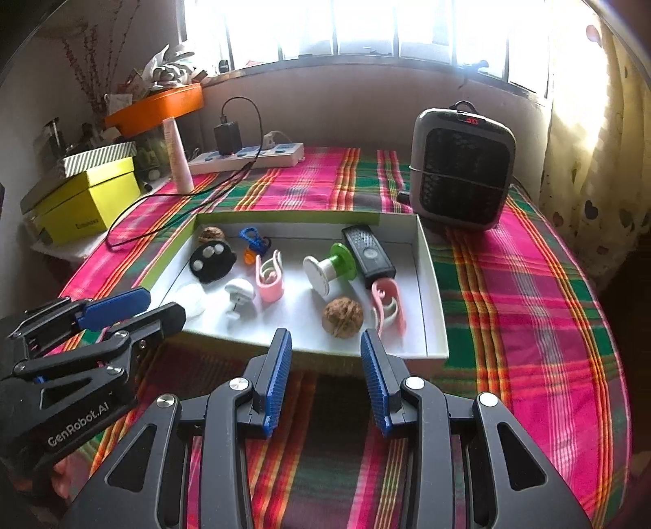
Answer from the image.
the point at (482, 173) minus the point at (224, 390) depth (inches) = 5
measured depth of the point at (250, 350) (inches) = 6
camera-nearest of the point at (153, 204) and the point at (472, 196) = point at (472, 196)
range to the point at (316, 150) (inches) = 19
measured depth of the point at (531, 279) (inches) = 8
